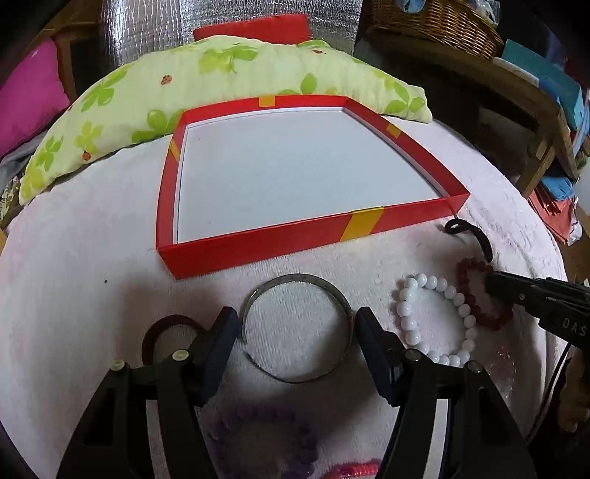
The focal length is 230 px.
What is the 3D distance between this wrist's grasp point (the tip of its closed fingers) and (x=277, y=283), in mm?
20

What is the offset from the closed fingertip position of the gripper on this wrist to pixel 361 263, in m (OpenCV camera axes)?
(0.045, -0.028, 0.017)

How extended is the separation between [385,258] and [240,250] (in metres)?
0.098

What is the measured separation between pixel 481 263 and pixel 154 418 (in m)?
0.264

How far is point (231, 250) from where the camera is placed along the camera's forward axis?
0.124 meters

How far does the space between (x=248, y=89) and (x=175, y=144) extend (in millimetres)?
161

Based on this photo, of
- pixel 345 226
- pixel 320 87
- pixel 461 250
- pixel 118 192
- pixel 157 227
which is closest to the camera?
pixel 157 227

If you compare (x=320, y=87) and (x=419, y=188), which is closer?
(x=419, y=188)

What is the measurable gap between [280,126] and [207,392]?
0.947ft

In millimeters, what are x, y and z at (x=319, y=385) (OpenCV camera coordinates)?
(13, 68, 102)

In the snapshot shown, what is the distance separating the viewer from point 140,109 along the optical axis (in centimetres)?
22.2

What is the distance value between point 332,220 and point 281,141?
15.4 cm

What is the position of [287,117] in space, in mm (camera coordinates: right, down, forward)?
(-11, -194, 283)

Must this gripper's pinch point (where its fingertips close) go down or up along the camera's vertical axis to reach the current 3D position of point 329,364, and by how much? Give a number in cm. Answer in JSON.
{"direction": "down", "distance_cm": 2.4}

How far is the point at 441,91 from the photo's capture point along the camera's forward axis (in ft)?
2.090

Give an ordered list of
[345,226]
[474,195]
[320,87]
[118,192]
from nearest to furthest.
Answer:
[345,226] < [118,192] < [474,195] < [320,87]

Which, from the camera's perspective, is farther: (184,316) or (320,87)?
(320,87)

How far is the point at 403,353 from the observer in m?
0.076

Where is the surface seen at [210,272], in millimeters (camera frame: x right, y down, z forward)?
(-53, 12, 136)

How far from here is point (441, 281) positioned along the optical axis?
0.445ft

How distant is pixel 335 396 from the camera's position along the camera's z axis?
99 mm

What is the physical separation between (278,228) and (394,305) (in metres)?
0.086

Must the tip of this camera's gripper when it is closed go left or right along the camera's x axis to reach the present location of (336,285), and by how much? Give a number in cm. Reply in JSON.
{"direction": "right", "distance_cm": 2.6}

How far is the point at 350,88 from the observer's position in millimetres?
309

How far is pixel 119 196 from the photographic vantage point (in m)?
0.182

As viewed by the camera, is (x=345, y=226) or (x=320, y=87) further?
(x=320, y=87)

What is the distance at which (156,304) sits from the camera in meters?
0.122
